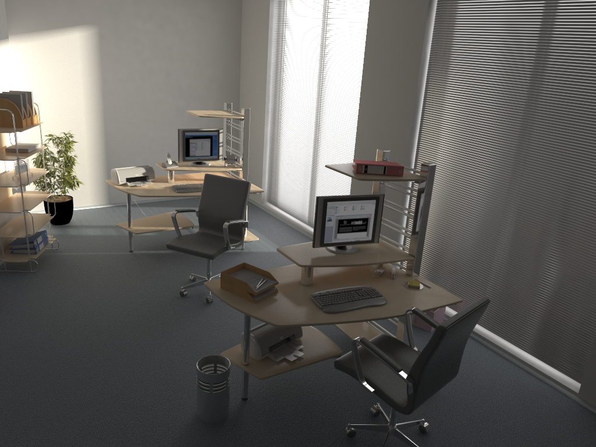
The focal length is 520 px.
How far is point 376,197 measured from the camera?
144 inches

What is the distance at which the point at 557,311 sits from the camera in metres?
3.83

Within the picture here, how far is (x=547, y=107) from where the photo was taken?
3.69 metres

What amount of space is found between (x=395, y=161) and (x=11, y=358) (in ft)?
11.9

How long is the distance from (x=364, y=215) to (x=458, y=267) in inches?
55.0

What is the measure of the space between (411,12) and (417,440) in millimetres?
3517

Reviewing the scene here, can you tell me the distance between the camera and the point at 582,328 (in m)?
3.68

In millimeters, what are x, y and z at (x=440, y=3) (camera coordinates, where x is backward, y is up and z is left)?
(-4390, 1869, -1210)

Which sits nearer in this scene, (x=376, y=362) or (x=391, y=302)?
(x=376, y=362)

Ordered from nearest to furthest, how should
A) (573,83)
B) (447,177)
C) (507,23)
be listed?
1. (573,83)
2. (507,23)
3. (447,177)

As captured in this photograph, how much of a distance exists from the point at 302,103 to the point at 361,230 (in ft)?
10.1

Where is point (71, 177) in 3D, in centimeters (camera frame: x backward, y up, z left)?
(-634, 57, 278)

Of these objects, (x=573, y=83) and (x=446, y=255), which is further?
(x=446, y=255)

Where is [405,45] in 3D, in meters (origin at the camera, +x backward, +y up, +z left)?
(-4.70, 1.62, -0.98)

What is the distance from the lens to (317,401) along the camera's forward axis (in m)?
3.50

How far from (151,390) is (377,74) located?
3.51 meters

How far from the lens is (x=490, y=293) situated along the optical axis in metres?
4.32

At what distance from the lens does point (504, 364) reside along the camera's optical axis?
13.4 ft

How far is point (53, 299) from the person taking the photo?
4.58m

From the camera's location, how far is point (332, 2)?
19.1 feet

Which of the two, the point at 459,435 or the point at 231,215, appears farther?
the point at 231,215

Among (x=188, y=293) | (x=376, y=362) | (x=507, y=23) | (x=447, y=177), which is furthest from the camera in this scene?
(x=188, y=293)

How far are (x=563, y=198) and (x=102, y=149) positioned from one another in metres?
5.54
